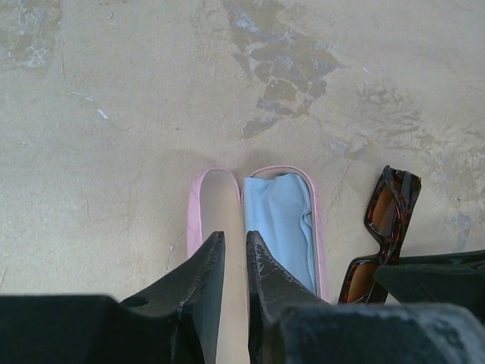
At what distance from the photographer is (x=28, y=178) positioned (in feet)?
0.745

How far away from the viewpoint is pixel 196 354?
0.232 feet

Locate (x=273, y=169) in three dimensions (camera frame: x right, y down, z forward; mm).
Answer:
(25, -10, 265)

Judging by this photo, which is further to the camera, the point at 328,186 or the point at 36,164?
the point at 328,186

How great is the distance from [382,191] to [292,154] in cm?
9.2

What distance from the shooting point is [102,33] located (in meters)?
0.247

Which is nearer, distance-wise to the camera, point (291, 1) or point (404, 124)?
point (291, 1)

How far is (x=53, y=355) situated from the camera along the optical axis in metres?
0.031

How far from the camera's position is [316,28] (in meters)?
0.298

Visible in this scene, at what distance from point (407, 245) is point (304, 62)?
196 mm

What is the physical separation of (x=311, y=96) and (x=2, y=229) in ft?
0.832

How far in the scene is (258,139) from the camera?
0.275 meters

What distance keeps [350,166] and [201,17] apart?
0.592ft

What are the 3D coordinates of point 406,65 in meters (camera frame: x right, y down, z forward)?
(0.164, -0.117, 0.325)

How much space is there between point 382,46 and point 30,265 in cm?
34.9

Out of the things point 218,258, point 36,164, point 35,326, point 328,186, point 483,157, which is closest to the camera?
point 35,326

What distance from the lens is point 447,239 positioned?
0.322 metres

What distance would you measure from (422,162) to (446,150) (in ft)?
0.115

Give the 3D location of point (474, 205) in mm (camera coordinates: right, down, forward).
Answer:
(243, 25, 336)

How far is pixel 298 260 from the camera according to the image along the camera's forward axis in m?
0.241

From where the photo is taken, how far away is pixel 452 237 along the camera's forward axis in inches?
12.77

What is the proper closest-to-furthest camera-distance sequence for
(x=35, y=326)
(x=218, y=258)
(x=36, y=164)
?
(x=35, y=326), (x=218, y=258), (x=36, y=164)
